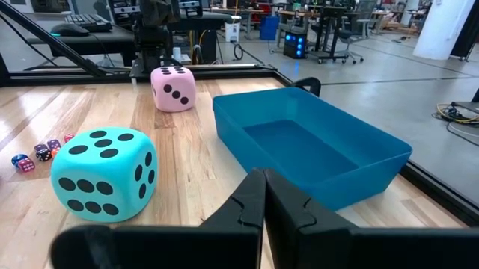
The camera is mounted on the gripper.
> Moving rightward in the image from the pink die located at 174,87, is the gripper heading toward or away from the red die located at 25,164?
away from
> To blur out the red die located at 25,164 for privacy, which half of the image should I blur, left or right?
left
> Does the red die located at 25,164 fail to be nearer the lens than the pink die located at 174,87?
no
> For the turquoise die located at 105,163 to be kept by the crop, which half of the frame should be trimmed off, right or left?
right
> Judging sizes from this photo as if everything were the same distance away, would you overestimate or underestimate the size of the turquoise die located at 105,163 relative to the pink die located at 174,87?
overestimate
